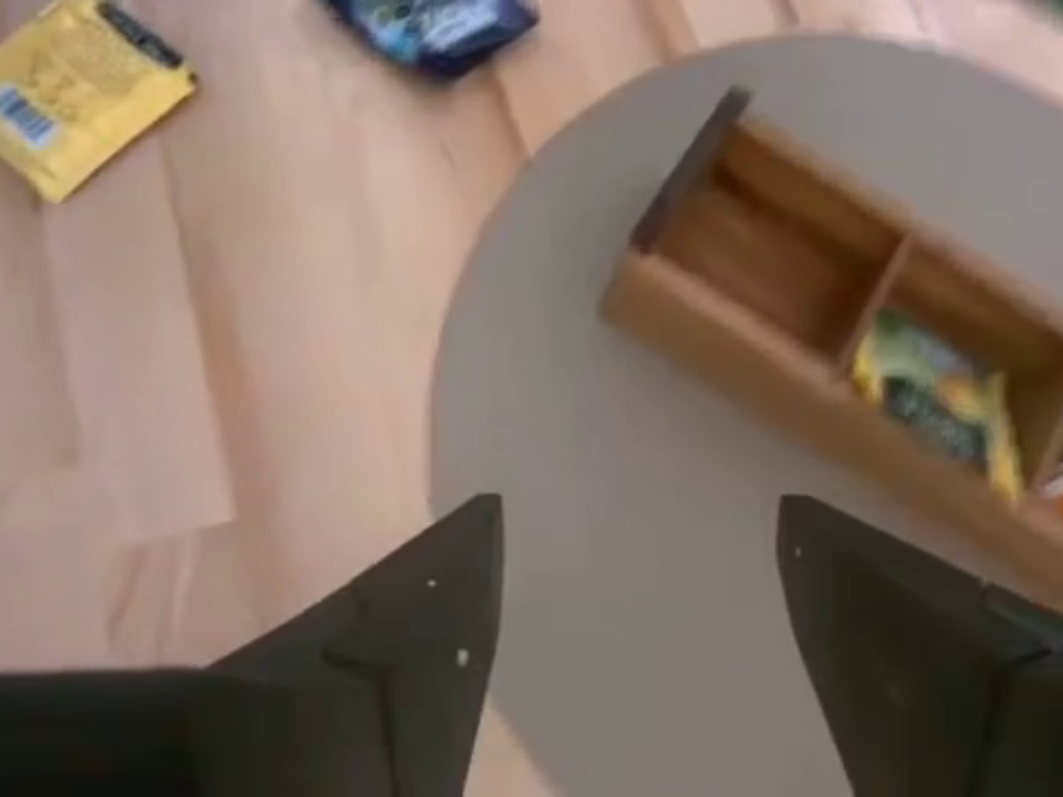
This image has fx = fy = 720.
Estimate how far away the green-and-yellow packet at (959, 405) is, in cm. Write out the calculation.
Physical span ≈ 6.5 cm
Edge pixels: (862, 338), (1017, 445)
Apparent span = √((1017 - 862)² + (445 - 338)²) = 188 px
Depth = focal length × physical span / apparent span = 720 × 6.5 / 188 = 24.9 cm
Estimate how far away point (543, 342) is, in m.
0.277
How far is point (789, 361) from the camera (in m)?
0.235
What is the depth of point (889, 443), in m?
0.243
